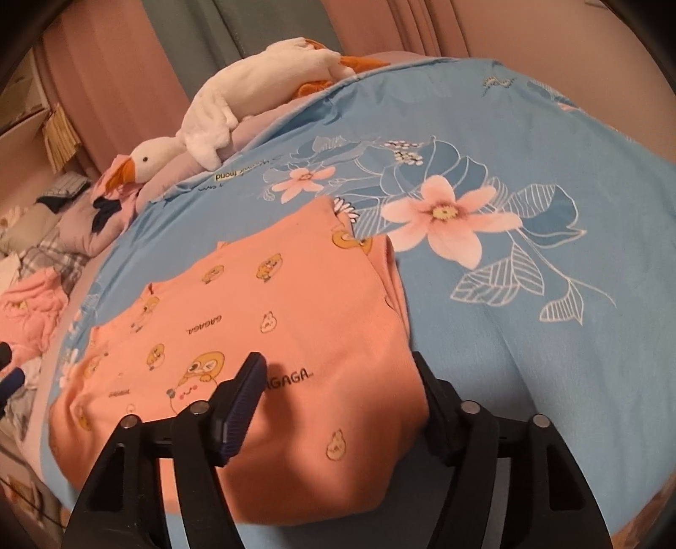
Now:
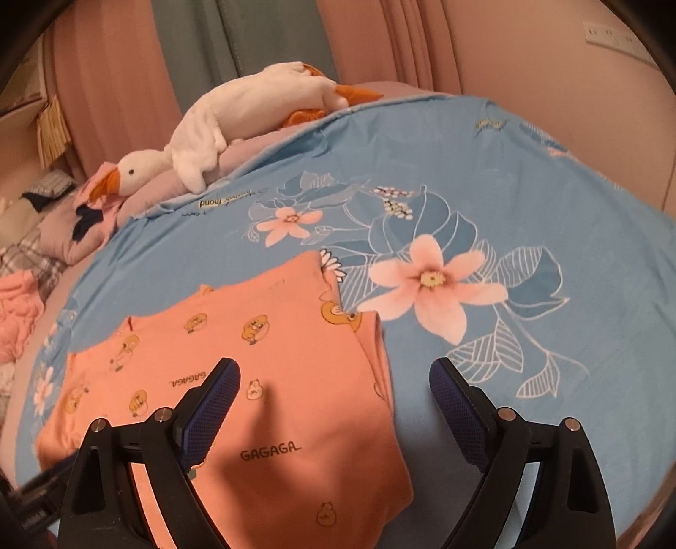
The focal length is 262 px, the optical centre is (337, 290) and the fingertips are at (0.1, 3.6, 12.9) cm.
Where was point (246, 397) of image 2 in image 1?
[260, 330]
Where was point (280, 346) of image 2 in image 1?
[293, 277]
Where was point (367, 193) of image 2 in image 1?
[377, 147]
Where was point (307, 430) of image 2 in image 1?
[318, 351]
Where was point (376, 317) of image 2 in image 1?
[387, 240]
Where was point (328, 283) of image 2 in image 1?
[341, 222]
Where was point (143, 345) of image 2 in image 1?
[162, 304]
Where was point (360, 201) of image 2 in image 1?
[371, 154]
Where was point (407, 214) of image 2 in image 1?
[417, 160]
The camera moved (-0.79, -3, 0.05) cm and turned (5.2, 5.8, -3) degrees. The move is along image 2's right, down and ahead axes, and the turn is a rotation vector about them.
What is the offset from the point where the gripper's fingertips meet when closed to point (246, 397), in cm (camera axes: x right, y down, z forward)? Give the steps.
Same point in image 1: (260, 330)
Lens distortion: too large to triangulate
Depth ~ 14.0 cm
Right of the camera ~ -5.4 cm
Down from the camera ~ 6.3 cm
Offset = (right, down, depth) - fingertips = (-5.4, 6.3, 14.0) - (0.1, 3.6, 12.9) = (-5.5, 2.7, 1.1) cm
Between the fingers? no
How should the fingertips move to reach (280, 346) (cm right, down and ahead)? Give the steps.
Same point in image 1: (293, 277)
Lens distortion: small
Without the rotation = (293, 277) rotated by (-5.2, -5.8, 3) degrees = (265, 298)
Shift in y = 298 - 346 = -48 px
Pixels from centre = 298 - 290 = 8 px
Depth = (focal length * move down - pixels from centre * move ahead) / shift = (262 * (-3) - 8 * 0.05) / (-48) = (-786 - 0.4) / (-48) = -786.4 / (-48) = 16.4 cm
Right of the camera ~ -3.7 cm
Down from the camera ~ 3.6 cm
Offset = (right, down, depth) - fingertips = (-3.7, 3.6, 16.4) - (0.1, 3.6, 12.9) = (-3.8, 0.0, 3.5) cm
Between the fingers? no
